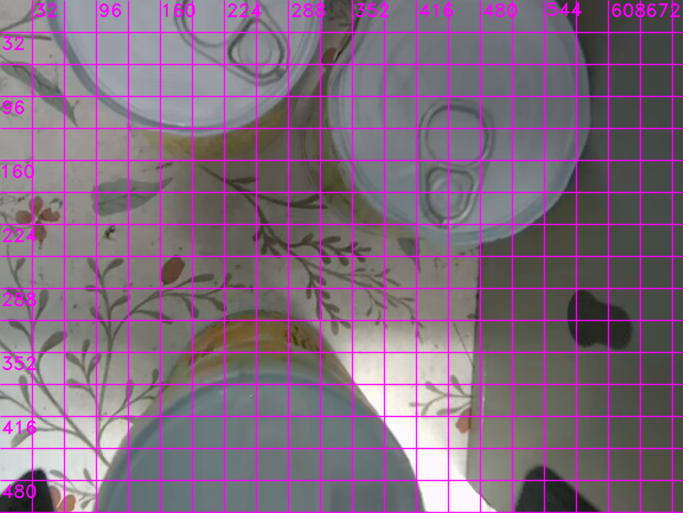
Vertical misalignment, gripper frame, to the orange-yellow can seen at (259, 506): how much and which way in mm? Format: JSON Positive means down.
{"down_mm": 9}

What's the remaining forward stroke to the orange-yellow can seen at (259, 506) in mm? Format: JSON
{"value_mm": 5}

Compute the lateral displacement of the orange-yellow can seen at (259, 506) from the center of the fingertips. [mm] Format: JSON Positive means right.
{"right_mm": -5}

